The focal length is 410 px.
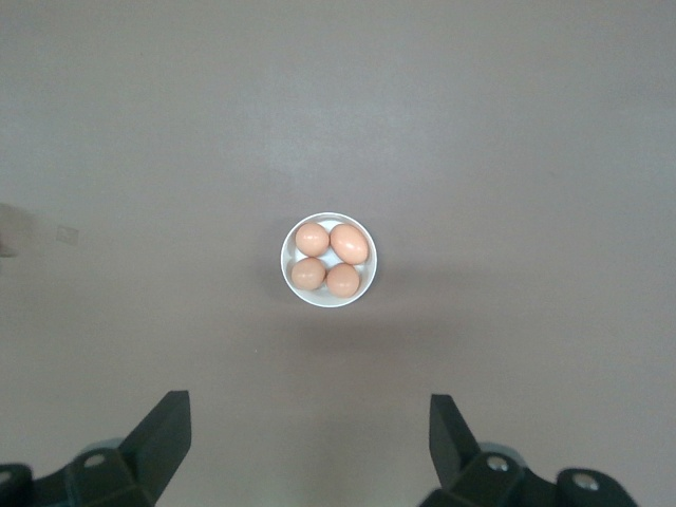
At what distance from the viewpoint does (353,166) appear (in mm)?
534

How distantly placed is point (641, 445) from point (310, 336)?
504 millimetres

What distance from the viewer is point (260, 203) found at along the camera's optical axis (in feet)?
1.787

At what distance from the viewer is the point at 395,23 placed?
1.657 ft

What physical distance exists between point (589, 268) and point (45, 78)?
76.1 centimetres

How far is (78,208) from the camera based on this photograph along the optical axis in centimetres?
55.2

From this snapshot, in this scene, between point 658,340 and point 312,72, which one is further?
point 658,340

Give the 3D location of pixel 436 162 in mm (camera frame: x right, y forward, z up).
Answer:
(125, 531, 121)

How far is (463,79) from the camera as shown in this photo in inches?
20.22

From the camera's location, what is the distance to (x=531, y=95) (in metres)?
0.514

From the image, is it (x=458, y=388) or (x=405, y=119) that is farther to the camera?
(x=458, y=388)

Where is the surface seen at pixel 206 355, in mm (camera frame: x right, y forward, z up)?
(-191, 581, -143)

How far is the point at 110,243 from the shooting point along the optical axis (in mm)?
559

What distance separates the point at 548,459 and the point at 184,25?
77.9cm

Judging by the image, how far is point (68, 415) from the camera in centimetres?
60.1

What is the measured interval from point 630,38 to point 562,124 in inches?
4.95

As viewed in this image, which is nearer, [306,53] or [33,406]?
[306,53]
